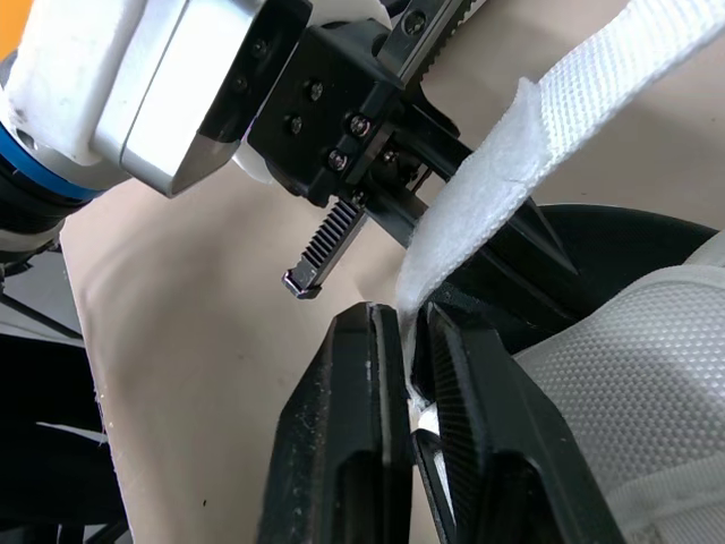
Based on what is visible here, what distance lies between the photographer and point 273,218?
0.743 feet

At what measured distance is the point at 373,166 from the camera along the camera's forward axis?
0.399ft

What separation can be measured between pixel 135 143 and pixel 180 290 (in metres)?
0.180

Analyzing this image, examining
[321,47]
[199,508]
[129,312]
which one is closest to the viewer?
[321,47]

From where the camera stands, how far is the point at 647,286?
0.094m

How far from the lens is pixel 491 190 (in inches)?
2.82

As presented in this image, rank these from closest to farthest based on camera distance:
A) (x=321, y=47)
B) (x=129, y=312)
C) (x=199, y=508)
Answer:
(x=321, y=47), (x=199, y=508), (x=129, y=312)

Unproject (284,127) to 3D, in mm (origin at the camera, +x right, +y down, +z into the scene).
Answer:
(-19, -38, 114)

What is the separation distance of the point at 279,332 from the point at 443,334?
4.99 inches

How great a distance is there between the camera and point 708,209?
0.129 metres

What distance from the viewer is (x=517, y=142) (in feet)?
0.231

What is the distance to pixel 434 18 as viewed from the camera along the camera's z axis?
10.5 cm

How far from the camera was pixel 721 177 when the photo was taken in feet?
0.430

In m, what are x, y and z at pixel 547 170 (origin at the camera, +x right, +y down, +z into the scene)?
(0.028, -0.016, 0.065)

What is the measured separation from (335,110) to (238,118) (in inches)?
0.96

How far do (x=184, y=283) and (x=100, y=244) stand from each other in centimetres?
10.9

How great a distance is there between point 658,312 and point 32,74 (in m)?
0.119

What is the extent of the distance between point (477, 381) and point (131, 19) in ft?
0.248

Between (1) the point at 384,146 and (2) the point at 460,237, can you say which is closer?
(2) the point at 460,237

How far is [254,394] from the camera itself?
18.9 centimetres

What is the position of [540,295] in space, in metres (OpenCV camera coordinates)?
(0.047, 0.005, 0.115)

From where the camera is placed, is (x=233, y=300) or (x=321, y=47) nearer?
(x=321, y=47)

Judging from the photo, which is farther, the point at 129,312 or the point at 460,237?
the point at 129,312
